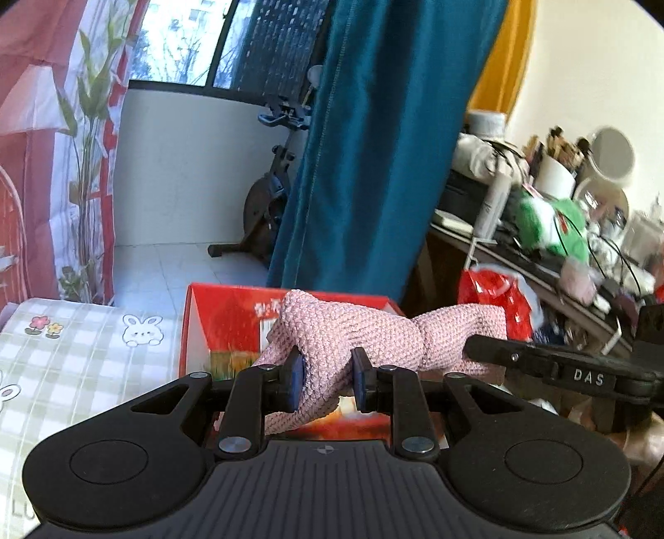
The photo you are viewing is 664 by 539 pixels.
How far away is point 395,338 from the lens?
151mm

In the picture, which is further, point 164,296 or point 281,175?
point 281,175

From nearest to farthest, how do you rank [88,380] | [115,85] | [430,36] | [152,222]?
1. [88,380]
2. [430,36]
3. [115,85]
4. [152,222]

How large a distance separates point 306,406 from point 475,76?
60.2 cm

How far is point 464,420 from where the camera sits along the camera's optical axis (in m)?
0.068

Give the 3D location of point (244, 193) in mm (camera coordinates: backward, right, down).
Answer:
(-1966, -550, -576)

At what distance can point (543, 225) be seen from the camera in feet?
1.732

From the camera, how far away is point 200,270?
1683 millimetres

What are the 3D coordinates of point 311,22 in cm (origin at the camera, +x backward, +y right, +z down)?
(-173.9, -11.3, -194.9)

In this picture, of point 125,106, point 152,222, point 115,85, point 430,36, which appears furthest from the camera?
point 152,222

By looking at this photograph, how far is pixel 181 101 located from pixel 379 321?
6.321 ft

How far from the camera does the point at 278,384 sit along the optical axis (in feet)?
0.319

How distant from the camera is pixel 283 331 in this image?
0.468 feet

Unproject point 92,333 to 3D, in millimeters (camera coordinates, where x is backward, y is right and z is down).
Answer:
(-386, -373, 85)

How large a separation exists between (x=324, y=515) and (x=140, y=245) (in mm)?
2104

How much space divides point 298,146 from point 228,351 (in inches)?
56.79

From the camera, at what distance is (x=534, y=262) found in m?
0.547

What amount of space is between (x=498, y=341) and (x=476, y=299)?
0.332 meters

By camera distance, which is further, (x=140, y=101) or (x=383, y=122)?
(x=140, y=101)

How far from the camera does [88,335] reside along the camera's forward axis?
37.8 cm

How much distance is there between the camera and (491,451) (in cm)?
5.3

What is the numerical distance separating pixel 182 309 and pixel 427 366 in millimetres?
1377

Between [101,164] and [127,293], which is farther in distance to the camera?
[127,293]
